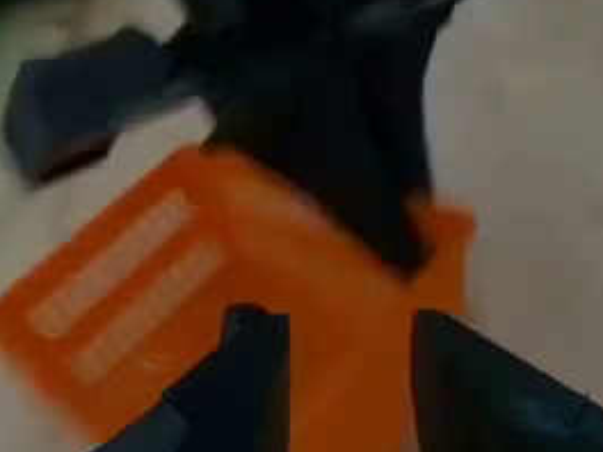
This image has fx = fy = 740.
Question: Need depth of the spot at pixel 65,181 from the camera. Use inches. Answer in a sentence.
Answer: The estimated depth of the spot at pixel 65,181 from the camera is 16.1 inches.

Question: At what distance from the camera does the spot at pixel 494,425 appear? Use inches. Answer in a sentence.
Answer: The distance from the camera to the spot at pixel 494,425 is 3.0 inches.

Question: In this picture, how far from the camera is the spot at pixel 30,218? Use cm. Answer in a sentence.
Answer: In camera coordinates, the spot at pixel 30,218 has a depth of 39.5 centimetres.

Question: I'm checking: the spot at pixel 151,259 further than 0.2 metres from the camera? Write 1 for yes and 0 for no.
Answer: 1

